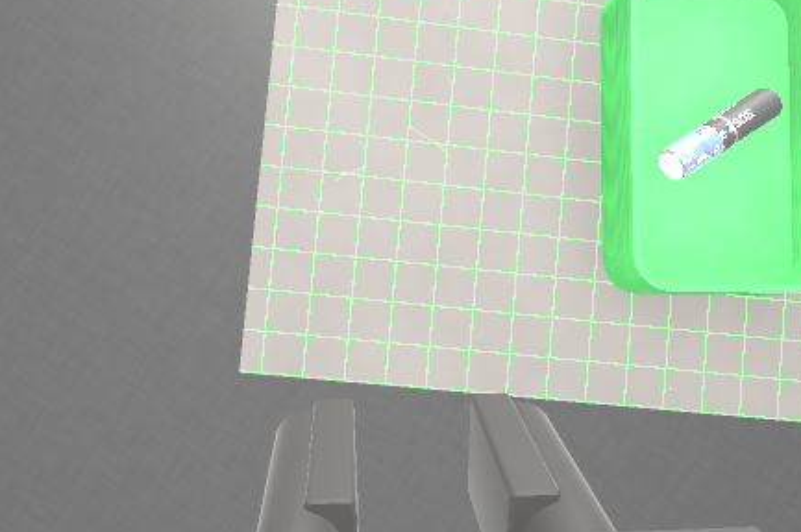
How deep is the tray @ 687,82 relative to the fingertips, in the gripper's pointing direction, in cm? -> 25.1
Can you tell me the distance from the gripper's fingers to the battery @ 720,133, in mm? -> 290
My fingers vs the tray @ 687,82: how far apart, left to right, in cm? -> 17.6 to the right
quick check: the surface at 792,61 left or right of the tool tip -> right
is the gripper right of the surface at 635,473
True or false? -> False
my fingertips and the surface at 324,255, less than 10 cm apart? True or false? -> False
